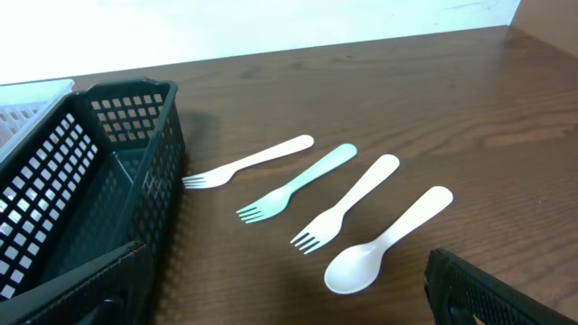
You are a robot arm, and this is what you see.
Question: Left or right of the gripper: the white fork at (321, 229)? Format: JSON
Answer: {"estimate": "right"}

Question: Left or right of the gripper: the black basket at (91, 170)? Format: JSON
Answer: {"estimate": "left"}

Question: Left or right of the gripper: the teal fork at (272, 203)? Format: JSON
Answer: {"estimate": "left"}

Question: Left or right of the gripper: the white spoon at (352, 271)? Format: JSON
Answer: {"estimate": "right"}

